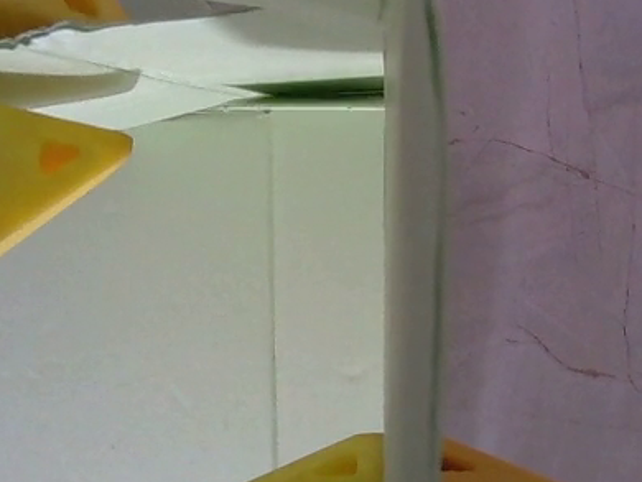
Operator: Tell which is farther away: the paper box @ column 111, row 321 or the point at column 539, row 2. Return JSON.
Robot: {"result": "paper box @ column 111, row 321"}
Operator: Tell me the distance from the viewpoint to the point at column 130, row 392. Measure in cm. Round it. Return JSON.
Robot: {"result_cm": 19}
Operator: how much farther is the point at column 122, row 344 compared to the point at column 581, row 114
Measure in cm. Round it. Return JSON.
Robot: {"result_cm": 3}
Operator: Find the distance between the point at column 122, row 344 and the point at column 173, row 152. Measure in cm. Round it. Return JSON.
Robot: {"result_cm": 6}
